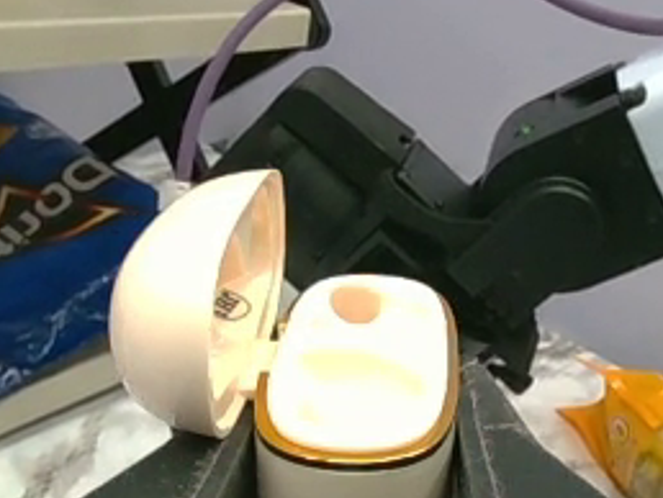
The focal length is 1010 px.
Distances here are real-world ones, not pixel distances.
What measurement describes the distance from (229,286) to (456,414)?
0.099 ft

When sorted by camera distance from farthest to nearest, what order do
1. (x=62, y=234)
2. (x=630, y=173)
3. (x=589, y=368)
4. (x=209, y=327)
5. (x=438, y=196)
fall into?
(x=589, y=368), (x=62, y=234), (x=438, y=196), (x=630, y=173), (x=209, y=327)

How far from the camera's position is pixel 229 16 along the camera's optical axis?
1.817 feet

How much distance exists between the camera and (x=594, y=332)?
84.4cm

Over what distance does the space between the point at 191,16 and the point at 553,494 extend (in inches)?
18.60

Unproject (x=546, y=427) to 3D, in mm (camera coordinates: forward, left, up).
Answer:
(682, -148, -123)

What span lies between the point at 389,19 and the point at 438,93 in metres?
0.082

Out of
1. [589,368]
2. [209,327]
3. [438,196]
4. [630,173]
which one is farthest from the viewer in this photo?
[589,368]

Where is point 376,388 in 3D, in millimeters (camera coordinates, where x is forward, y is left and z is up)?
(110, -5, -15)

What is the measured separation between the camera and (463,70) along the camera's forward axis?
865mm

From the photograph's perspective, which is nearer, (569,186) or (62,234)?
(569,186)

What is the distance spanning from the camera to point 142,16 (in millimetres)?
510

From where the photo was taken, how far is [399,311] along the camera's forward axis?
4.83 inches

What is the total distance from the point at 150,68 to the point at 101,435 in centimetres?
27.0

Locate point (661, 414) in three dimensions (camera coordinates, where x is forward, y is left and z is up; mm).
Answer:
(608, -205, -103)

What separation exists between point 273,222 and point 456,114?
30.02 inches

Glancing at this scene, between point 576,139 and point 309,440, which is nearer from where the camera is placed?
point 309,440

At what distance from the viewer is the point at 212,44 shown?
55.0 cm

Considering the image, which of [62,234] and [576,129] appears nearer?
[576,129]

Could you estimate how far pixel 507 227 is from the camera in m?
0.344

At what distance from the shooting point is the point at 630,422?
0.617m

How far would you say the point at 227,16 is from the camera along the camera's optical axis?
1.812ft

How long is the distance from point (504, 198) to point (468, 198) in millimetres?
30
